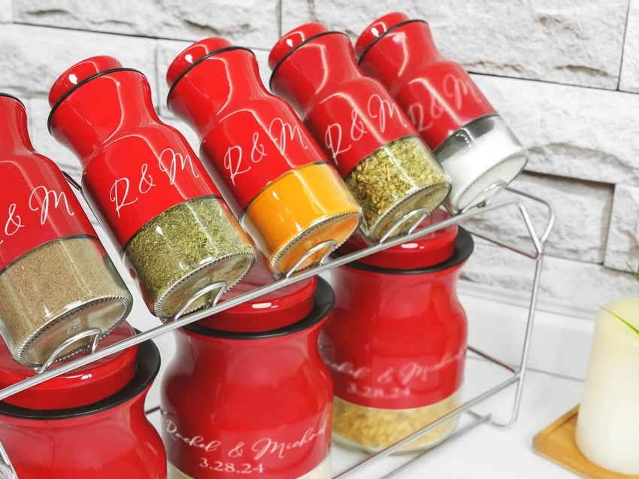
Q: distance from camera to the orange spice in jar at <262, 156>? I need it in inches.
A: 22.5 inches
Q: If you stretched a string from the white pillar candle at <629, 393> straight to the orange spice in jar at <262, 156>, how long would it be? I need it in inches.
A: 9.7 inches
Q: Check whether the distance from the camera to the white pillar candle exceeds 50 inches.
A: no
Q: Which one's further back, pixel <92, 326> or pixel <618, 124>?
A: pixel <618, 124>
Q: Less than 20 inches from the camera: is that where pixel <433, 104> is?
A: no
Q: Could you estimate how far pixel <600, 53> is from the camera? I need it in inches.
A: 29.9 inches
